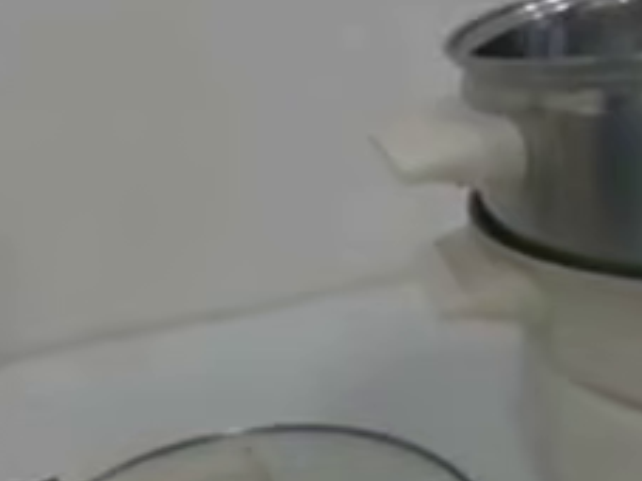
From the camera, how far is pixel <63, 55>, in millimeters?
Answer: around 702 mm
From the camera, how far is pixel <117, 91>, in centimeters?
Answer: around 71.2 cm
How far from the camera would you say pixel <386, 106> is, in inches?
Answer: around 28.3 in
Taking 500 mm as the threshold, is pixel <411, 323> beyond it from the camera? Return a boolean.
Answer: true
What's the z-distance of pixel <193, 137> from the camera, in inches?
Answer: around 28.5 in
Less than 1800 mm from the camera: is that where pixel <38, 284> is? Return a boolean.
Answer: true
